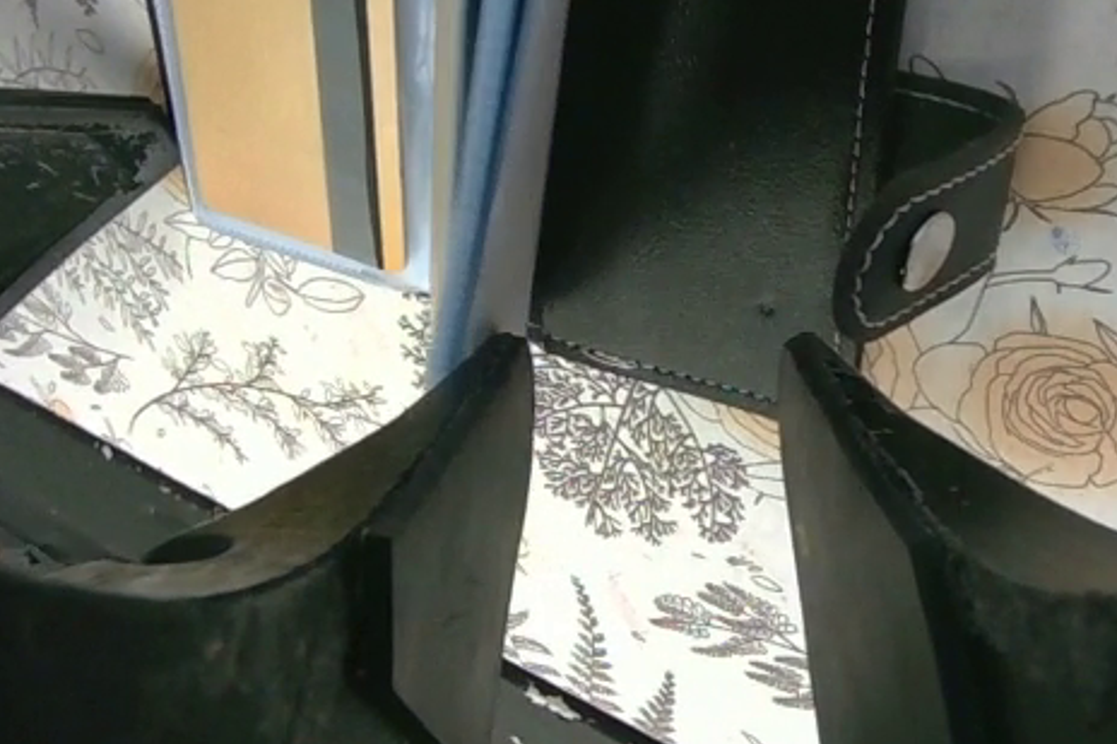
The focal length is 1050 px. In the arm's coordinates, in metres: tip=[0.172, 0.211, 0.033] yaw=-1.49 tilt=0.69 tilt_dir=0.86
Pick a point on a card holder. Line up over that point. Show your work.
Card holder: at (759, 157)
Where the gripper would land: (734, 288)
Offset right in the picture ≈ 0.004 m
Offset up in the picture ≈ 0.024 m
Picture right, in the arm's axes = (cos(yaw), sin(yaw)) = (cos(-1.49), sin(-1.49)) = (0.081, -0.997)
Picture up, in the arm's axes = (-sin(yaw), cos(yaw)) = (0.997, 0.081)
Move = offset right * picture right + offset up * picture up = 0.004 * (0.081, -0.997) + 0.024 * (0.997, 0.081) = (0.024, -0.002) m
New position = tip + move = (0.172, 0.211) + (0.024, -0.002) = (0.196, 0.209) m
Length of the move = sqrt(0.024^2 + (-0.002)^2) = 0.024 m
Lined up before the move (within 0.02 m)? 0.024 >= 0.02, so no
